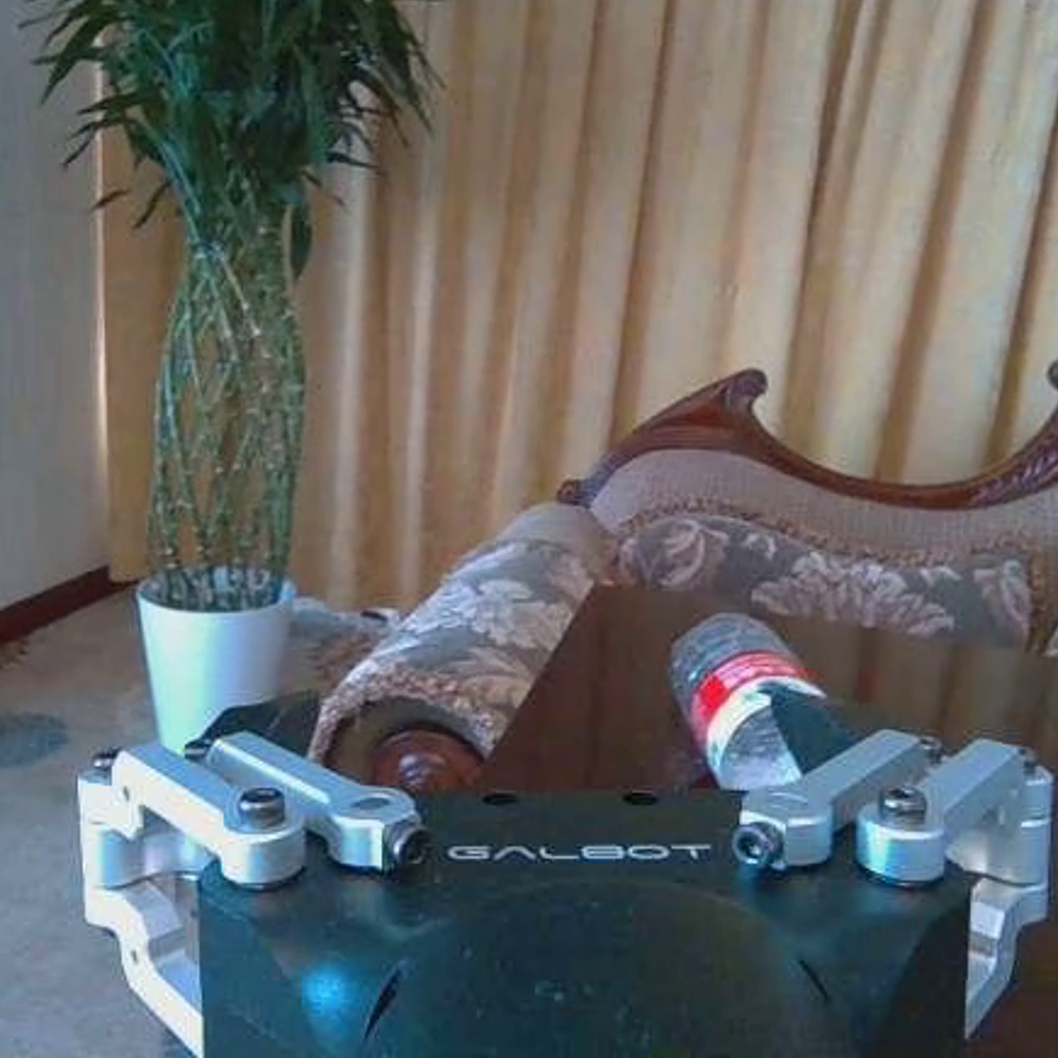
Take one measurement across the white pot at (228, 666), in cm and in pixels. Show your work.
Real size ≈ 27.3 cm
Edge pixels: (147, 666), (280, 666)
Size in pixels = 280 − 147 = 133 px
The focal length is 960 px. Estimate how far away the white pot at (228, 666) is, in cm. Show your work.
Depth = focal length × real size / size in pixels = 960 × 27.3 / 133 = 197.1 cm
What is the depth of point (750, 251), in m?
2.292
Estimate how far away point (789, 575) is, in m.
1.599
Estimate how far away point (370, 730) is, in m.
1.102
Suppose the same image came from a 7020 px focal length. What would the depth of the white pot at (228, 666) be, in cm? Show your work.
Depth = focal length × real size / size in pixels = 7020 × 27.3 / 133 = 1440.9 cm
